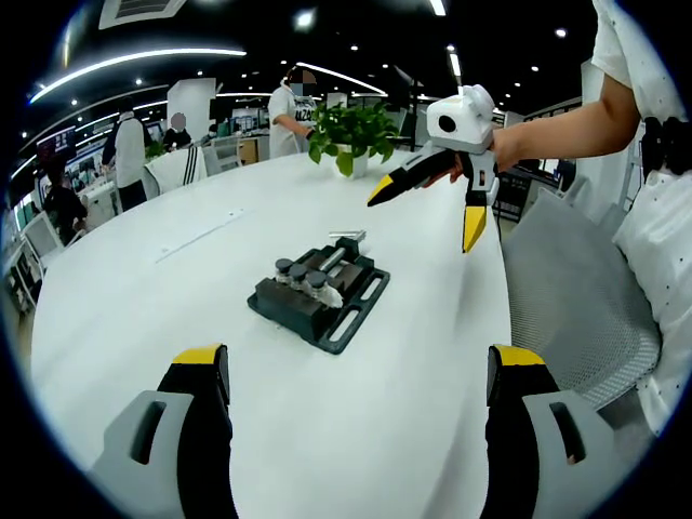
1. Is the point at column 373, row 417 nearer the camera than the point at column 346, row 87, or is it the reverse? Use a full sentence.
Between the point at column 373, row 417 and the point at column 346, row 87, the one closer to the camera is the point at column 373, row 417.
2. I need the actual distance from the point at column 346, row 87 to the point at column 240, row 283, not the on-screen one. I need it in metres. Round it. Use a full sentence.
Going straight from the point at column 346, row 87 to the point at column 240, row 283 covers 6.64m.
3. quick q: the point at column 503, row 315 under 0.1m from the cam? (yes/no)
no
